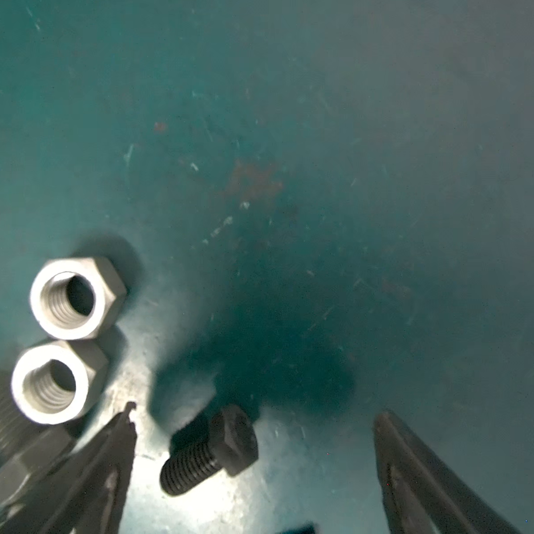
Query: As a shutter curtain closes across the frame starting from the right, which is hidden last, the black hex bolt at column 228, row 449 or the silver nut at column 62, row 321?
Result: The silver nut.
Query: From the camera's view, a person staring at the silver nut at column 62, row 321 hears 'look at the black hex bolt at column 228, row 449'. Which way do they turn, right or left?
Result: Right.
